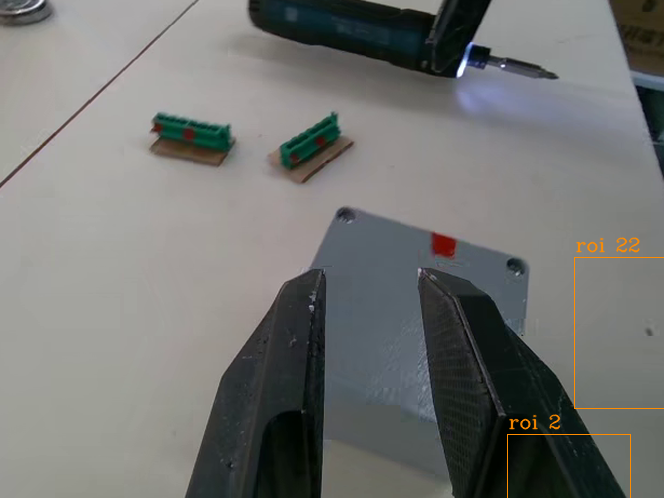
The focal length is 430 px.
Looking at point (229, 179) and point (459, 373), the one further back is point (229, 179).
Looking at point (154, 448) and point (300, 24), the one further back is point (300, 24).
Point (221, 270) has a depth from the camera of 20.4 cm.
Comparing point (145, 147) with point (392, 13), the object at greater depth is point (392, 13).
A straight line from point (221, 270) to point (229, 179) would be 6.3 cm long.
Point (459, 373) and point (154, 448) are 13.1 cm apart.
